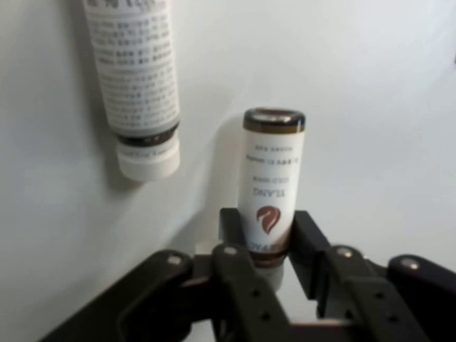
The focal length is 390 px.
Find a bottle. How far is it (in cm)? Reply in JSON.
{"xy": [129, 22], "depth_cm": 10.0}
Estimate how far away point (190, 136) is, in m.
0.16
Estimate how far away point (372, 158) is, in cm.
23.8
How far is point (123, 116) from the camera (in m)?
0.12
